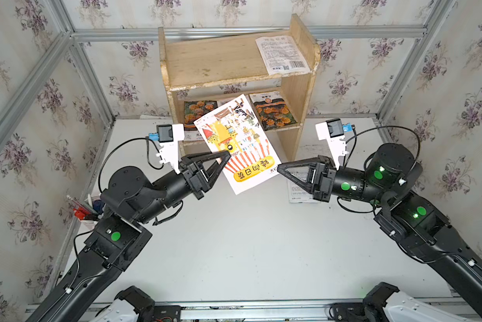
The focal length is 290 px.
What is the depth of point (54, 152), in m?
0.908
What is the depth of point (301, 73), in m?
0.750
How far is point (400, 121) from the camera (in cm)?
117.4
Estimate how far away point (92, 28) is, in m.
0.955
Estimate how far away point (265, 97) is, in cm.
98.5
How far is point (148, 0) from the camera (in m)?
0.902
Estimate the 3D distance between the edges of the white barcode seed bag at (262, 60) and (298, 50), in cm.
11.1
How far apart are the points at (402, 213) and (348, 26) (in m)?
0.733
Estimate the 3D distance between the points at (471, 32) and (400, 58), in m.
0.255
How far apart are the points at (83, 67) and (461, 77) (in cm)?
126.1
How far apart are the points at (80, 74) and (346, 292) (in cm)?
114.3
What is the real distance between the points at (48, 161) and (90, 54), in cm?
40.8
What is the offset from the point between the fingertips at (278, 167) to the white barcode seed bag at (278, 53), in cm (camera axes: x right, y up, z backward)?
3.2, 29.3, -21.7
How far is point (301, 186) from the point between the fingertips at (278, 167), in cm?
5.8
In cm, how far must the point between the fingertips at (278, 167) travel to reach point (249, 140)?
7.9
